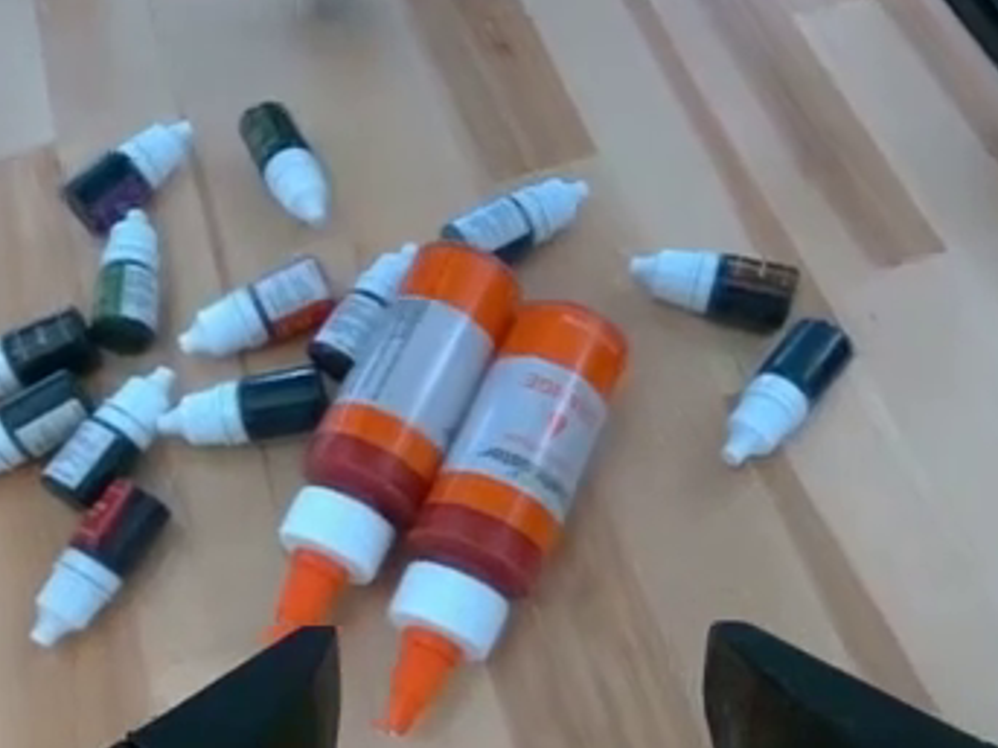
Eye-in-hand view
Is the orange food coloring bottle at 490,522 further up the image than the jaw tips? Yes.
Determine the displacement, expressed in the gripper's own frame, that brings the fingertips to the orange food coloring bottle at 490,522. The gripper should go 0.1 cm to the right, 2.6 cm down and 11.7 cm forward.
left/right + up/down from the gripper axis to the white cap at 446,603 The in-plane displacement from the gripper axis to the white cap at 446,603 amounts to 1.0 cm to the left and 4.3 cm down.
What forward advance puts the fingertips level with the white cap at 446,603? About 10.7 cm, forward only.
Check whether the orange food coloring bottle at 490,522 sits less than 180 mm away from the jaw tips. Yes
